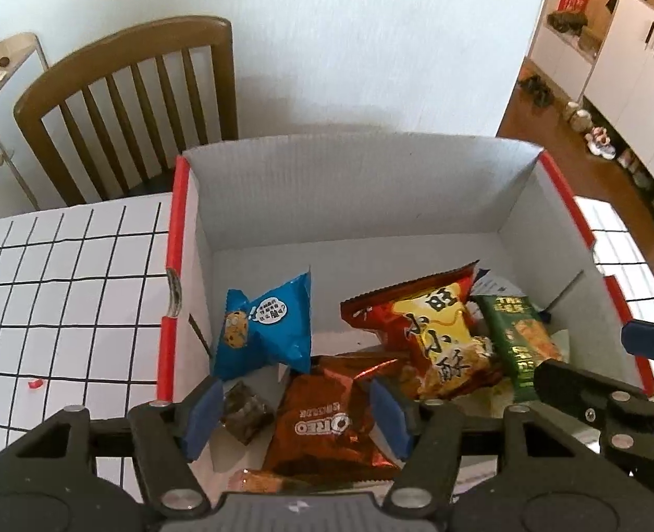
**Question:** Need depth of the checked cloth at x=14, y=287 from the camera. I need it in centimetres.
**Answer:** 29.3 cm

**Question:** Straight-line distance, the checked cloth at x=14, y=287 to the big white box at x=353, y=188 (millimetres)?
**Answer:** 334 mm

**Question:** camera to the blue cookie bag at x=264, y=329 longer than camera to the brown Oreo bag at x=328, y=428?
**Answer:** Yes

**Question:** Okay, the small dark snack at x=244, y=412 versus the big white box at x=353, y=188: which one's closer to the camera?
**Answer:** The small dark snack

